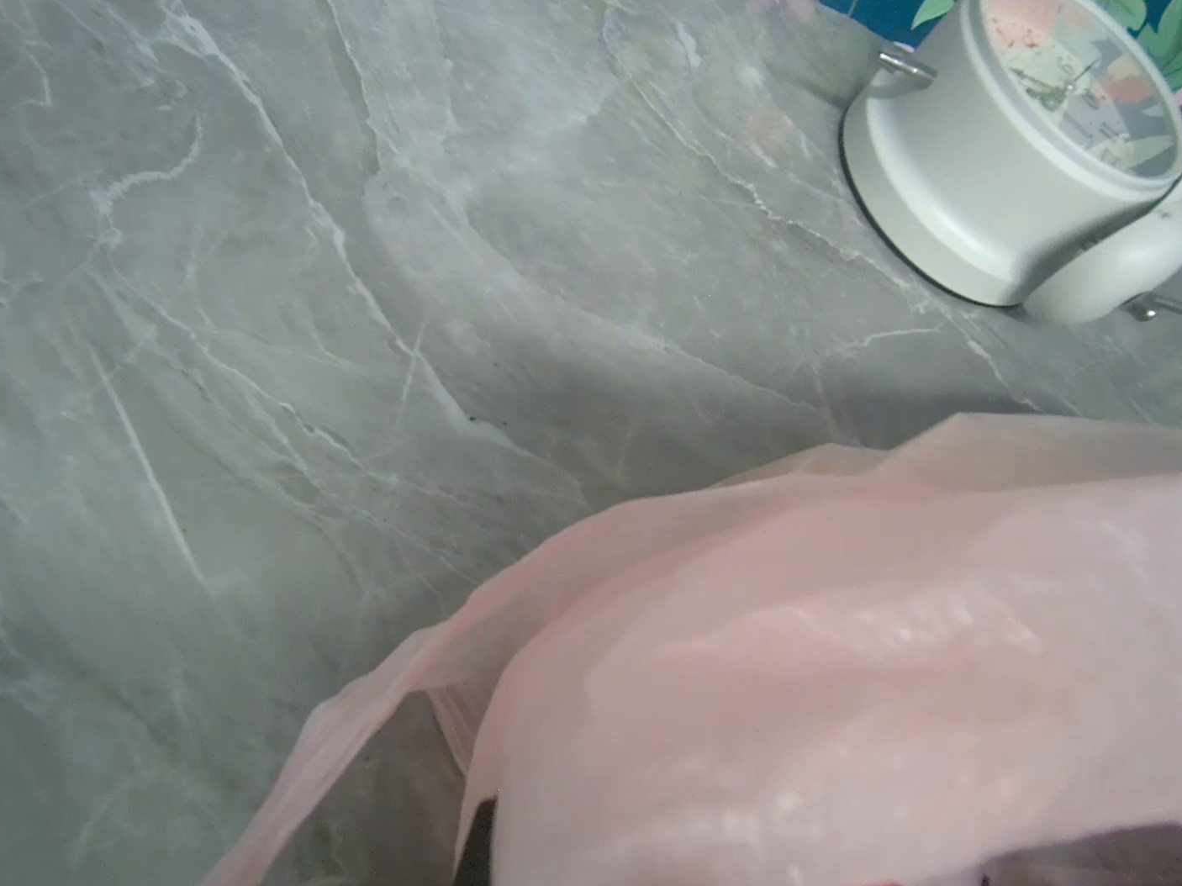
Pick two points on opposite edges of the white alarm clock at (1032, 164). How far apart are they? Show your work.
Real size ≈ 11.9 cm
Edges: (925, 40), (1143, 292)
Apparent size = √((1143 - 925)² + (292 - 40)²) = 333 px
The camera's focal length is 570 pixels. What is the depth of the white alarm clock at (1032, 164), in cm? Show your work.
Depth = focal length · real size / apparent size = 570 · 11.9 / 333 = 20.4 cm
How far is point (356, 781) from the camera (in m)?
0.129
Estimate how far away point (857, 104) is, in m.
0.245
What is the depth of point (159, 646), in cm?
12.6
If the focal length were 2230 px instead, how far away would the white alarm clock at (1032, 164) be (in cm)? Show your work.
Depth = focal length · real size / apparent size = 2230 · 11.9 / 333 = 79.7 cm
